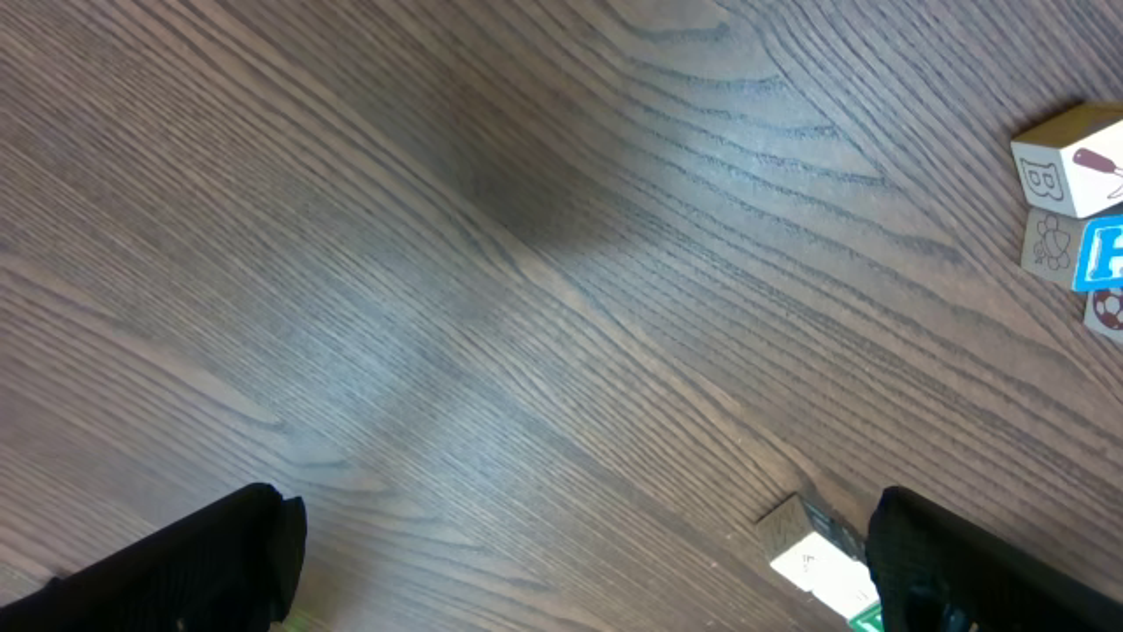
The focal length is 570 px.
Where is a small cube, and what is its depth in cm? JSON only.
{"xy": [1071, 150], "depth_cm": 20.6}
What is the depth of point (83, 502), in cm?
33.5
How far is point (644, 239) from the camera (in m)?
0.257
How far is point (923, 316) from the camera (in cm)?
26.5
